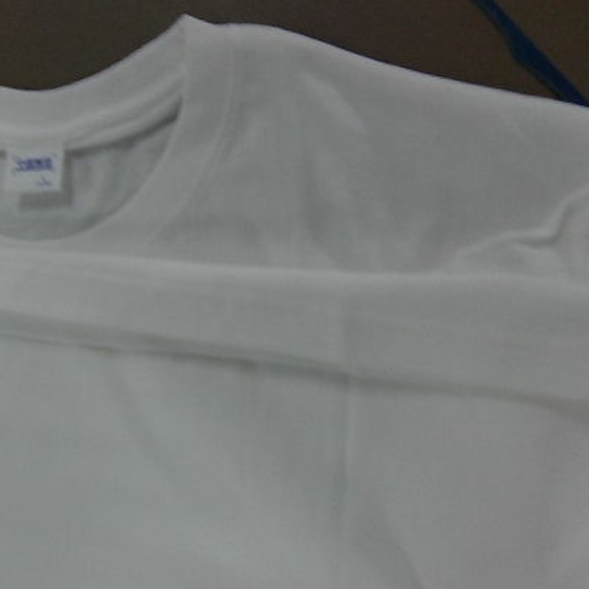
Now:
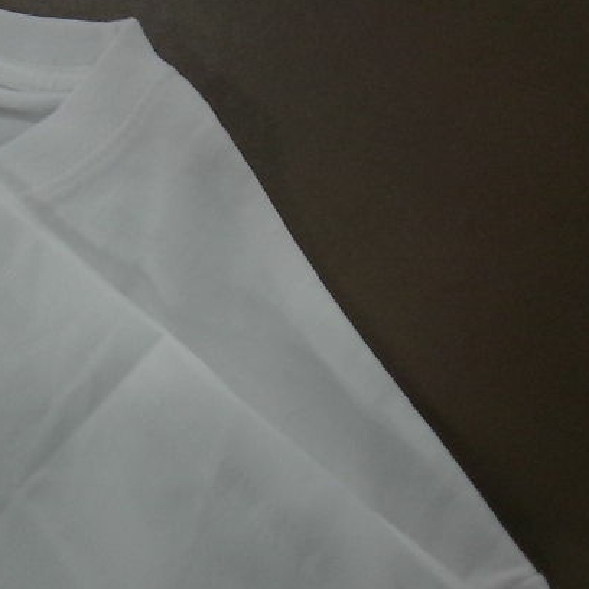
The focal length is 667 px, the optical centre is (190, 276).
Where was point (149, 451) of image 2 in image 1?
[31, 403]
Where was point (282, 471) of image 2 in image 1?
[100, 432]
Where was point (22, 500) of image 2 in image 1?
out of view
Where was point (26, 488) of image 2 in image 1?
out of view
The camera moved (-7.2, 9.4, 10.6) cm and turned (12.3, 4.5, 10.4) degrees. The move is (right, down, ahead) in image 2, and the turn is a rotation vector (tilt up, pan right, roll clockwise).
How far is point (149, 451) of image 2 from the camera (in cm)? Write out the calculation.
In image 1: (31, 403)
Lens distortion: small
With the camera's turn undone = (31, 403) rotated by (-12.3, -4.5, -10.4) degrees = (3, 599)
Shift in y = 599 − 451 = 148 px
Pixels from centre = 599 − 276 = 323 px
Depth = (focal length × move down − pixels from centre × move ahead) ÷ shift = (667 × 9.4 − 323 × 10.6) ÷ 148 = (6269.8 − 3423.8) ÷ 148 = 2846 ÷ 148 = 19.2 cm
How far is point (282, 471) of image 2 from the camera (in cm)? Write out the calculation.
In image 1: (100, 432)
Lens distortion: small
With the camera's turn undone = (100, 432) rotated by (-12.3, -4.5, -10.4) degrees = (83, 617)
Shift in x = 83 − 282 = -199 px
Pixels from centre = 83 − 190 = -107 px
Depth = (focal length × move right − pixels from centre × move ahead) ÷ shift = (667 × (-7.2) − (-107) × 10.6) ÷ (-199) = (-4802.4 − (-1134.2)) ÷ (-199) = -3668.2 ÷ (-199) = 18.4 cm
